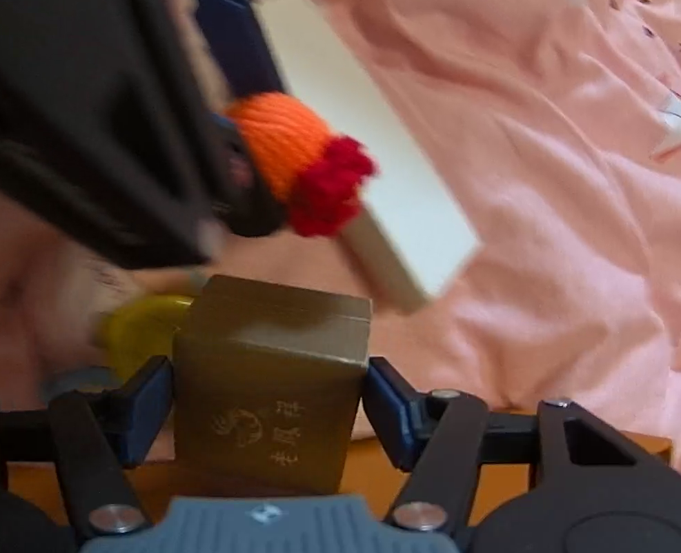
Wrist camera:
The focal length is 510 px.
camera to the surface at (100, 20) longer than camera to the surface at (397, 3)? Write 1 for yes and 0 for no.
0
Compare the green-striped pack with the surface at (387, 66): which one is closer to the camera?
I don't see the green-striped pack anywhere in the frame.
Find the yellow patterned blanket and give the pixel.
I don't see any yellow patterned blanket in this image.
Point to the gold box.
(272, 375)
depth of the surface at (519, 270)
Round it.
0.26 meters
